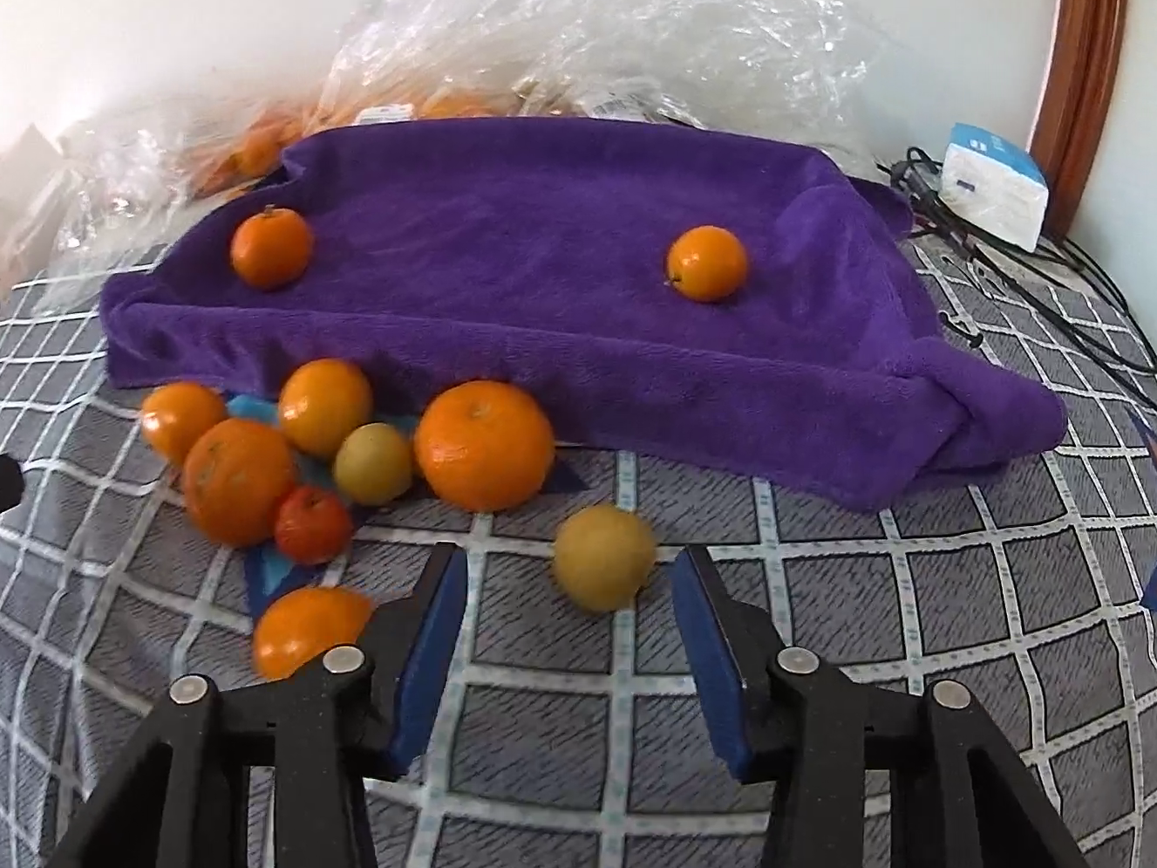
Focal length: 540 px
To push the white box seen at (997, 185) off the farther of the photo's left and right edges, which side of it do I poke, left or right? Right.
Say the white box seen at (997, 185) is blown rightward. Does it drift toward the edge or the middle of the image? The edge.
